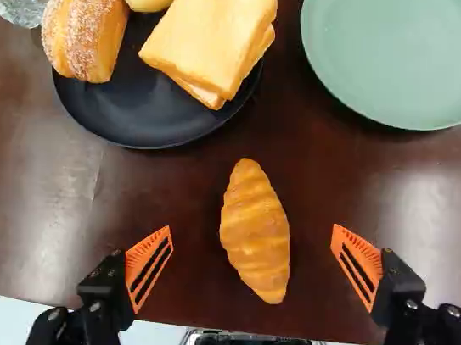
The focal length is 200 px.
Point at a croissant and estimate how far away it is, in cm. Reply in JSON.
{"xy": [254, 230], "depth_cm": 17.9}
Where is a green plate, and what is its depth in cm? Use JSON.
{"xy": [405, 43], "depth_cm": 24.3}
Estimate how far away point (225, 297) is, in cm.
21.4
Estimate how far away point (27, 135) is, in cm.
23.7
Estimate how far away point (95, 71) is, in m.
0.22
